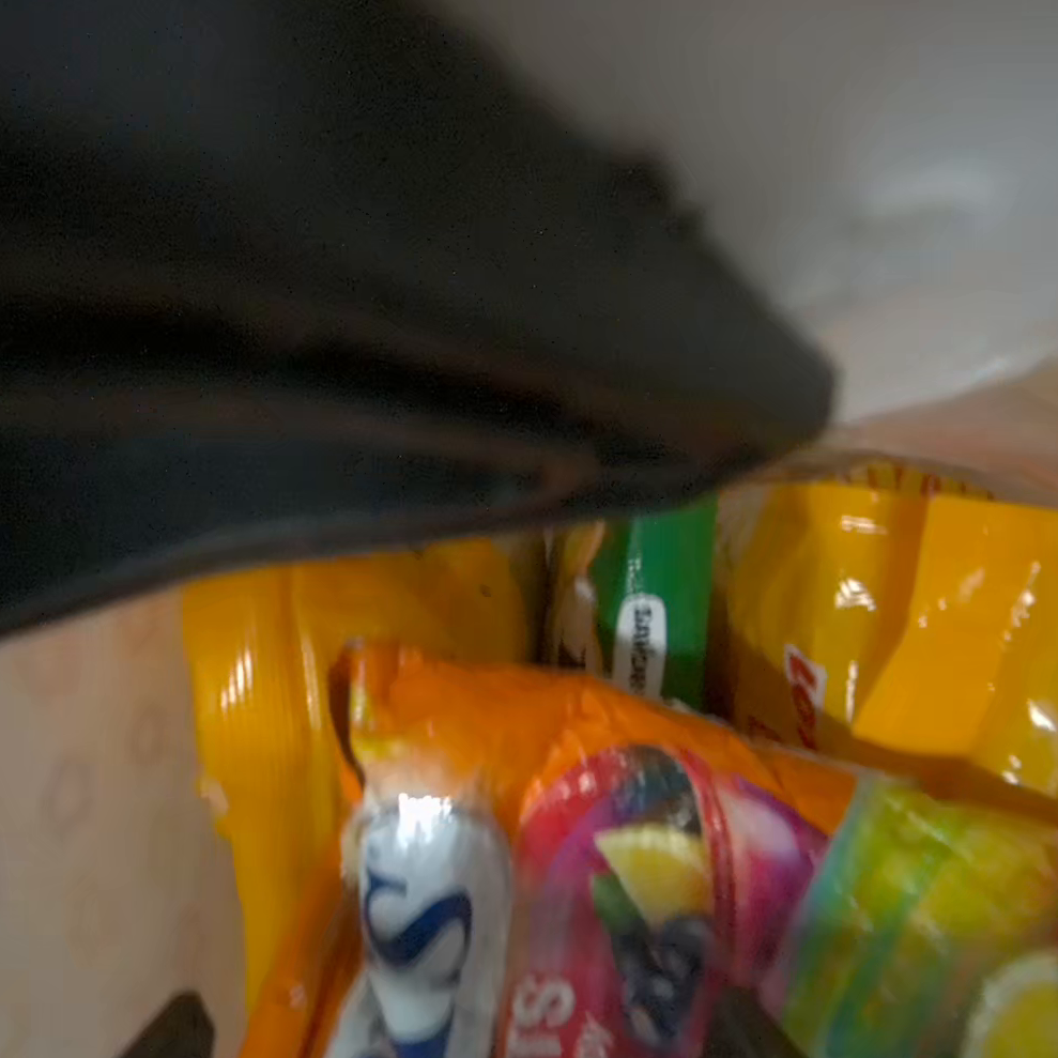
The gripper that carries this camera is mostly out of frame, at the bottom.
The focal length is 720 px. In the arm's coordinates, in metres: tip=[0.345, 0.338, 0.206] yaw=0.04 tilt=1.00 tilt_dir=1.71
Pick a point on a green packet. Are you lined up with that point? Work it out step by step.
Green packet: pixel (627, 629)
Where the gripper would land, going straight down: (458, 1026)
Gap right in the image ≈ 0.030 m
Gap up in the image ≈ 0.057 m
Image right, in the arm's axes = (cos(yaw), sin(yaw)) = (cos(0.04), sin(0.04)) = (0.999, 0.040)
Image up, in the arm's axes = (-sin(yaw), cos(yaw)) = (-0.040, 0.999)
Move = gap right × image right + gap up × image up = 0.030 × (0.999, 0.040) + 0.057 × (-0.040, 0.999) = (0.028, 0.058) m
Goal = tip + move = (0.345, 0.338) + (0.028, 0.058) = (0.373, 0.396) m
Length of the move = √(0.028² + 0.058²) = 0.064 m
Lined up (within 0.02 m)? 0.064 ≥ 0.02, so no
